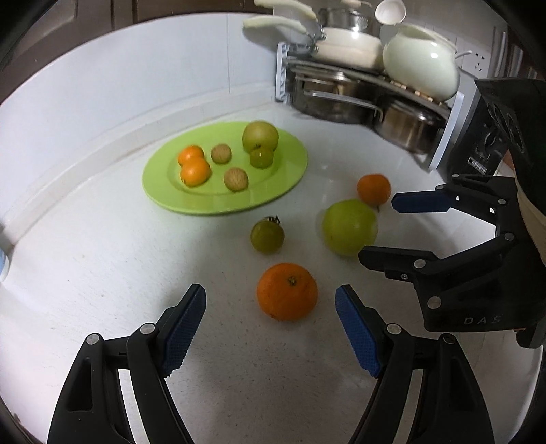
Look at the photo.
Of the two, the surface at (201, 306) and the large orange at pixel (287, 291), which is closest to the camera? surface at (201, 306)
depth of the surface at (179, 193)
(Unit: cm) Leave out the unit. 21.8
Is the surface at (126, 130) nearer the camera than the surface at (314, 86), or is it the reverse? surface at (126, 130)
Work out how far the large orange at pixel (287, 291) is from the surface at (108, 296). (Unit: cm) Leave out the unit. 16.8
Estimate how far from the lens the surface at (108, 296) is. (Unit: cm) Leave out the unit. 14.7
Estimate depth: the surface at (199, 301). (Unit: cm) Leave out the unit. 10.3
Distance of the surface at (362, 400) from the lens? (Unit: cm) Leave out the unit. 10.4
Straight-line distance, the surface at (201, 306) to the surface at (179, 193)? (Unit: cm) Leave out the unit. 15.5
